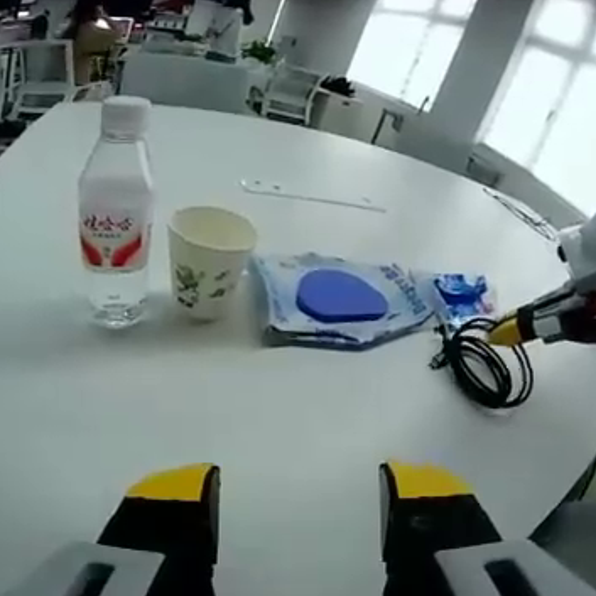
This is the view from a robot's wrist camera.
If the image is cropped to the columns between its left edge and the bottle at (x=115, y=195)'s center, is the blue lid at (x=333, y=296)'s center inside the crop?
Answer: No
Sweeping the blue lid farther from the paper cup: fingers go on which side of the blue lid, left or right, in the camera view?
Answer: Left
Once the picture is rotated 180 degrees, which would have the larger top-origin y pixel value, the paper cup or the bottle at (x=115, y=195)?
Answer: The bottle
Is it false that the paper cup sits right of the photo's centre?
Answer: Yes
